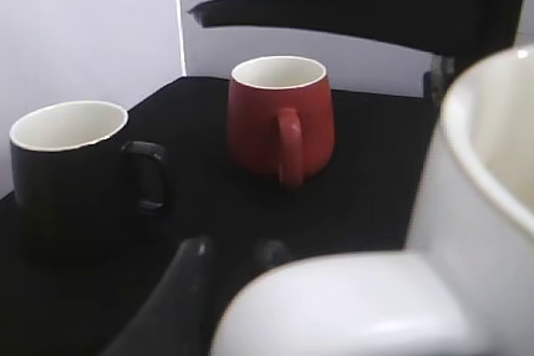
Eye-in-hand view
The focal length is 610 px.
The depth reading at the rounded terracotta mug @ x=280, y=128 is 460 millimeters.
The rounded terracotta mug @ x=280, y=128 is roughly 86 millimeters across.
